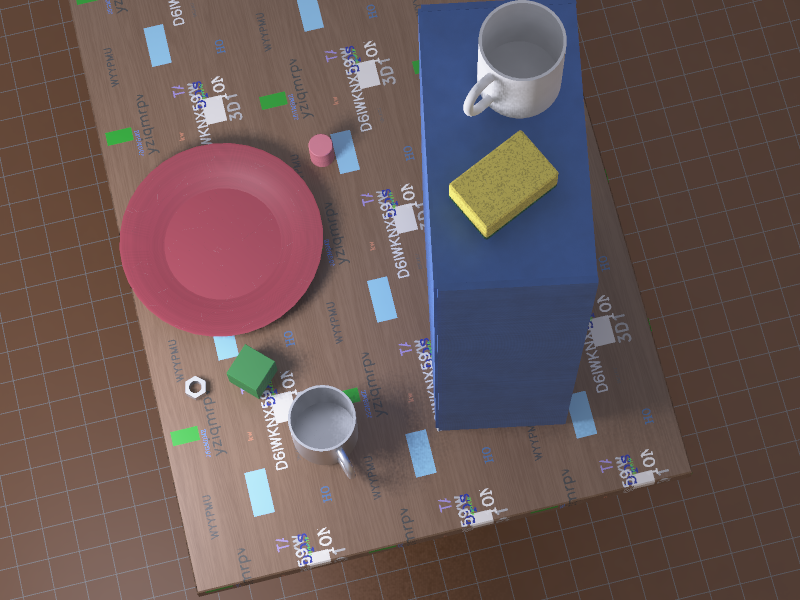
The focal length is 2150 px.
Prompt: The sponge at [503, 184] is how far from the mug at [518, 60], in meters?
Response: approximately 0.15 meters

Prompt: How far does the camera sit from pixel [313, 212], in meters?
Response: approximately 2.82 meters

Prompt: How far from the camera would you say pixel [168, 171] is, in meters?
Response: approximately 2.84 meters

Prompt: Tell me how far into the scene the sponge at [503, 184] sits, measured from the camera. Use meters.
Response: approximately 2.15 meters

